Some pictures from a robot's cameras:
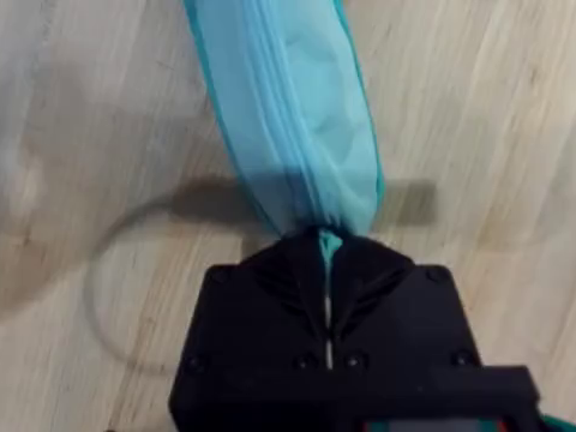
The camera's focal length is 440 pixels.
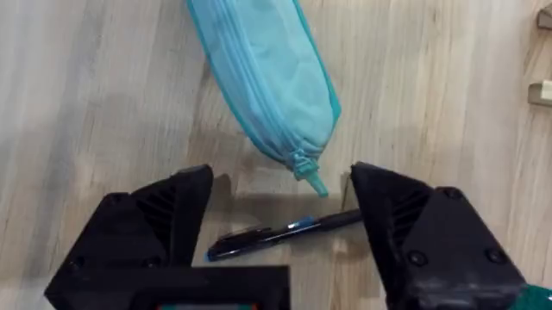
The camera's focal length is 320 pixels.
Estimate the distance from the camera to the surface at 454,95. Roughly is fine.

27 cm

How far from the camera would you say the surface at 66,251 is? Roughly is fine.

26 cm

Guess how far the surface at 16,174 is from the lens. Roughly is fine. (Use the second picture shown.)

26 cm

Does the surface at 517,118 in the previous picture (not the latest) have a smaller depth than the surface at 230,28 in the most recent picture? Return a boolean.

False

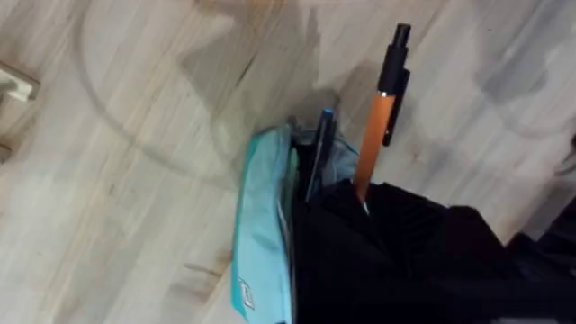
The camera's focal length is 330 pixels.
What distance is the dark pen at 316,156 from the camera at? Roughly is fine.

30 cm

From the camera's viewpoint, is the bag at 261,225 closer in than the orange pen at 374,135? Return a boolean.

False

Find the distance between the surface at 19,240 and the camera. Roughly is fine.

32 cm

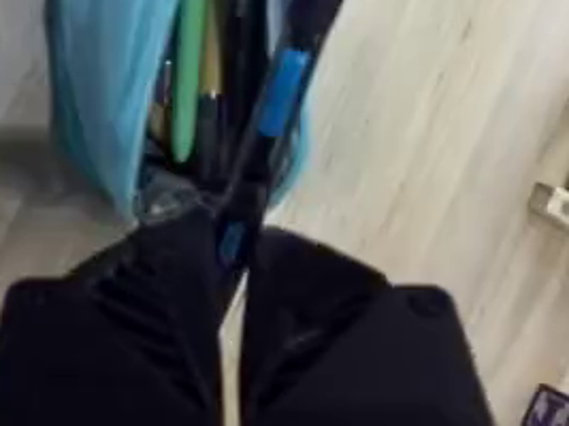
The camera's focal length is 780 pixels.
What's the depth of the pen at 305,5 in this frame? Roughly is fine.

19 cm

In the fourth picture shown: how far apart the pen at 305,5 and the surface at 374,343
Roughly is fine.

9 cm

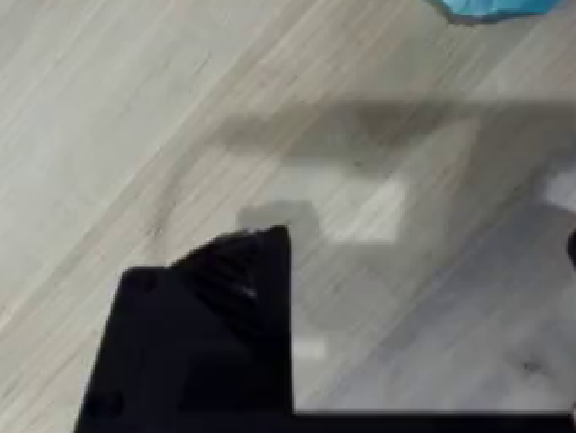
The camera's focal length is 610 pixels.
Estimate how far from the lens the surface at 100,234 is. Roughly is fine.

31 cm

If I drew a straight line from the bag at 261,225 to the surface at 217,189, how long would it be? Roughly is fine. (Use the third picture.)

9 cm

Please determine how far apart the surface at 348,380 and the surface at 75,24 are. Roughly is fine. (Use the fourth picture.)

19 cm

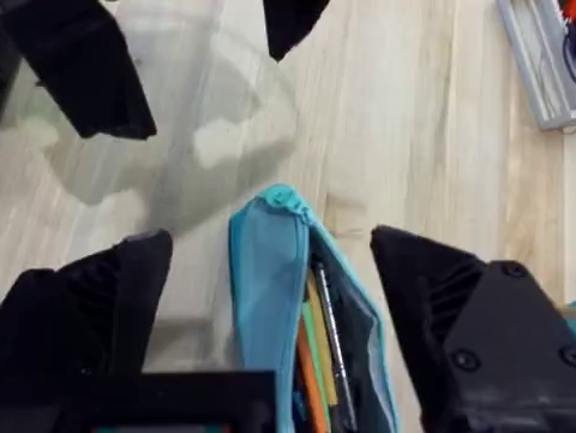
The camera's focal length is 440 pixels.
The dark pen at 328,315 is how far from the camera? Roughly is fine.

37 cm

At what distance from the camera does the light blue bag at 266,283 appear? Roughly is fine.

33 cm

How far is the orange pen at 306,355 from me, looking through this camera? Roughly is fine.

35 cm

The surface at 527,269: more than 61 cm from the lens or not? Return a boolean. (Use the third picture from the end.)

False

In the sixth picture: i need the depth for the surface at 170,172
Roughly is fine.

38 cm

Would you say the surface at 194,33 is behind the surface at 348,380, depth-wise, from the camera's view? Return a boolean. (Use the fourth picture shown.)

True

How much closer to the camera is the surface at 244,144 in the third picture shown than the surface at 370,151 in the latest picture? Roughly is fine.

13 cm

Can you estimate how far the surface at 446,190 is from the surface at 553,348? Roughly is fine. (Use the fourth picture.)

13 cm

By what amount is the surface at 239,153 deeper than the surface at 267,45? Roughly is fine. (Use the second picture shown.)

7 cm

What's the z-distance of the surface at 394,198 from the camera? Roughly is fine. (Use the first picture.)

27 cm

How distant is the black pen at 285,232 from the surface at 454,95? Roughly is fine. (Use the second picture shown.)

19 cm

